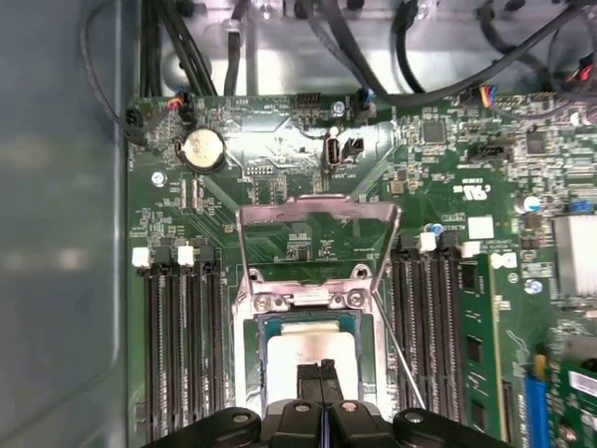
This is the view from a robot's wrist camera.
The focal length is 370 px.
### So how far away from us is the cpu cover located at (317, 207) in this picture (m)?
The depth is 0.193 m.

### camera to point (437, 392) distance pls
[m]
Depth: 0.185 m.

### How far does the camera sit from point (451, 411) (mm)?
That's 185 mm.

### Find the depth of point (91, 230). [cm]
Depth: 15.8 cm.

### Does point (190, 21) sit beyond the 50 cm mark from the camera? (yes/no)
no

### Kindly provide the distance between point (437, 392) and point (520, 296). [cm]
Looks like 6.7 cm.

